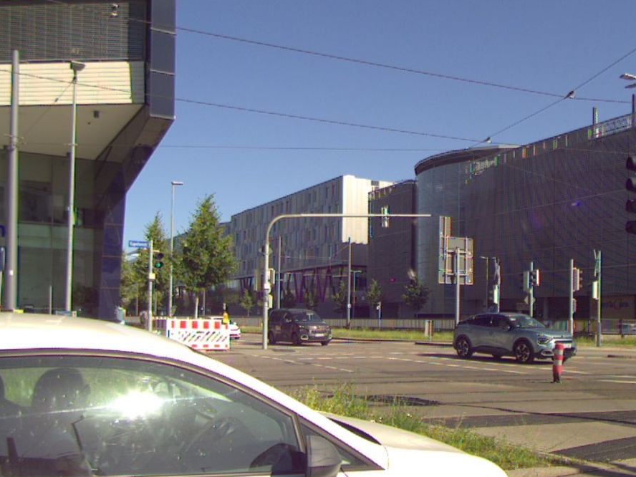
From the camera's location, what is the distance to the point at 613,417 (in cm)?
912

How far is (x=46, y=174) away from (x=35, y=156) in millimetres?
909

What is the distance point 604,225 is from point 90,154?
62245 millimetres

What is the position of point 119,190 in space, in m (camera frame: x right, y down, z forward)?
(-8.75, -1.99, 31.70)

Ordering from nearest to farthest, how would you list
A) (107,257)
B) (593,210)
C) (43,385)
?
(43,385)
(107,257)
(593,210)

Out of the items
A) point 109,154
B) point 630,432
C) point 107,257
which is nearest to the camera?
point 630,432

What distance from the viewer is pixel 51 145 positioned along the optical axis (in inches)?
1287

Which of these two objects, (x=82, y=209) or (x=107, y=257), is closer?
(x=107, y=257)

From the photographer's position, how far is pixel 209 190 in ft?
123

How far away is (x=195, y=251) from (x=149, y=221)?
397 inches

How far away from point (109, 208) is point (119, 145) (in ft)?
9.38

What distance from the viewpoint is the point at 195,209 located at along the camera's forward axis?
36829mm

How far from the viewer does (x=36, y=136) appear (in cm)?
3102

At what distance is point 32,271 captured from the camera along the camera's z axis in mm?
36982

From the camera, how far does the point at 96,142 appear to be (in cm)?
3203

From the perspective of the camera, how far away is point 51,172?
33.8m

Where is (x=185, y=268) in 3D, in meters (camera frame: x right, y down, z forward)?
(-6.62, 1.52, 35.57)

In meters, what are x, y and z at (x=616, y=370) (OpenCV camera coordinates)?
(7.38, 3.15, 17.08)

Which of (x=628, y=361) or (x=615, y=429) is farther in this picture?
(x=628, y=361)

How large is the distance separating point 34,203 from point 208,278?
32.0 feet

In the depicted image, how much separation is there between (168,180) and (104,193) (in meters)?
9.76

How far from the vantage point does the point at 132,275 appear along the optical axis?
179 feet

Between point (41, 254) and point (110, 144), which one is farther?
point (41, 254)
